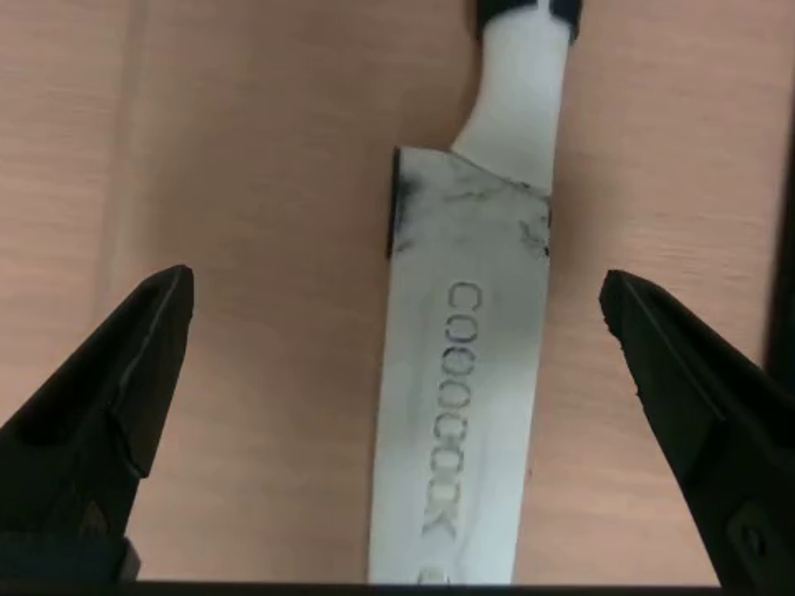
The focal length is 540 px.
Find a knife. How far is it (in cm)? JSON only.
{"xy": [472, 413], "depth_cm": 15.5}
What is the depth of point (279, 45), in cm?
16.8
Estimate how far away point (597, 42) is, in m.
0.173
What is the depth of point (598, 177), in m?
0.172
